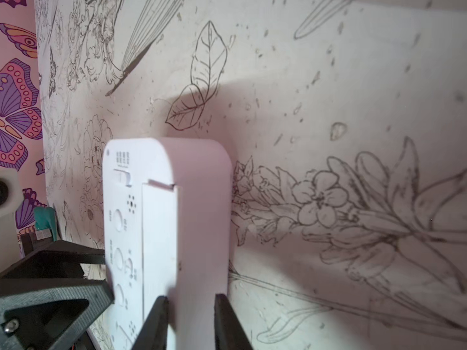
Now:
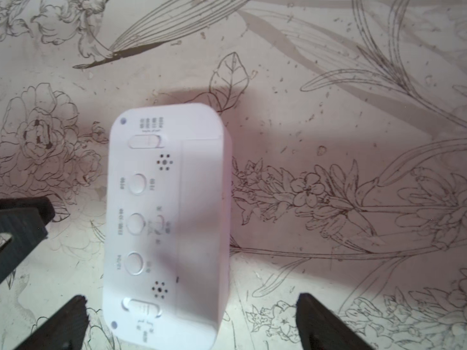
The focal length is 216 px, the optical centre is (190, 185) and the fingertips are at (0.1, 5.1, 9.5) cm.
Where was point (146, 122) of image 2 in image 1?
[120, 157]
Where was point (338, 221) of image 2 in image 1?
[379, 255]
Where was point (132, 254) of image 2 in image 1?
[118, 286]
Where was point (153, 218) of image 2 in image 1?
[126, 259]
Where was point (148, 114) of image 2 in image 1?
[120, 148]
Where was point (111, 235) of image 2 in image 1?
[108, 262]
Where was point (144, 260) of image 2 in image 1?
[124, 296]
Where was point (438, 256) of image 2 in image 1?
out of view
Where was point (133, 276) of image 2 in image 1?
[119, 306]
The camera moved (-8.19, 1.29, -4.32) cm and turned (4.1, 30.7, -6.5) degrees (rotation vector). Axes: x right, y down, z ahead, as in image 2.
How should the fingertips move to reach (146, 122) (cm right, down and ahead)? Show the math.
In image 1: (120, 157)
Lens distortion: small
Corrected for the turn = (120, 157) rotated by (-4.1, -30.7, 6.5) degrees = (-48, 145)
Parallax in x = -48 − 146 = -194 px
Pixels from centre = -48 − 190 = -238 px
Depth = (focal length × move right − pixels from centre × move ahead) ÷ parallax = (216 × (-8.19) − (-238) × (-4.32)) ÷ (-194) = (-1769.04 − 1028.16) ÷ (-194) = -2797.2 ÷ (-194) = 14.4 cm
Right of the camera ≈ -2.9 cm
Down from the camera ≈ -3.9 cm
Offset = (right, down, depth) − fingertips = (-2.9, -3.9, 14.4) − (0.1, 5.1, 9.5) = (-3.0, -9.0, 4.9) cm
Would closing now pinch that exact spot? no
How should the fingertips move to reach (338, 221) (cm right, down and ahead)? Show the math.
In image 1: (379, 255)
Lens distortion: small
Corrected for the turn = (379, 255) rotated by (-4.1, -30.7, 6.5) degrees = (225, 265)
Parallax in x = 225 − 338 = -113 px
Pixels from centre = 225 − 190 = 35 px
Depth = (focal length × move right − pixels from centre × move ahead) ÷ parallax = (216 × (-8.19) − 35 × (-4.32)) ÷ (-113) = (-1769.04 − (-151.2)) ÷ (-113) = -1617.84 ÷ (-113) = 14.3 cm
Right of the camera = (x − centre x) × depth ÷ focal length = (338 − 190) × 14.3 ÷ 216 = 9.8 cm
Down from the camera = (y − centre y) × depth ÷ focal length = (221 − 185) × 14.3 ÷ 216 = 2.4 cm
Offset = (right, down, depth) − fingertips = (9.8, 2.4, 14.3) − (0.1, 5.1, 9.5) = (9.7, -2.7, 4.8) cm
Would closing now pinch that exact spot? no
